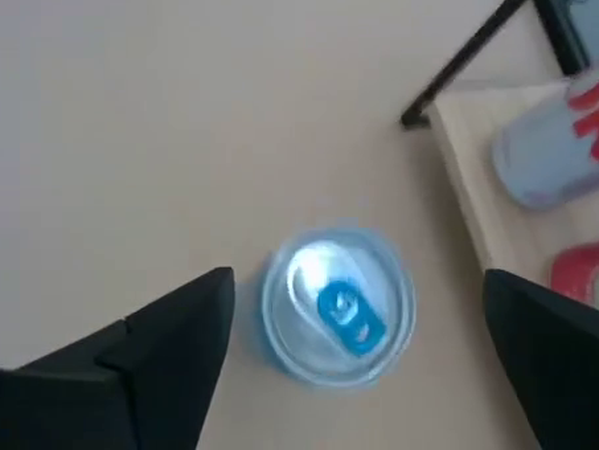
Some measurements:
| the thin black post at pixel column 414, row 119 distance from viewpoint | 32 centimetres. |
| the thin black post at pixel column 414, row 119 left-right relation to gripper | Right. |
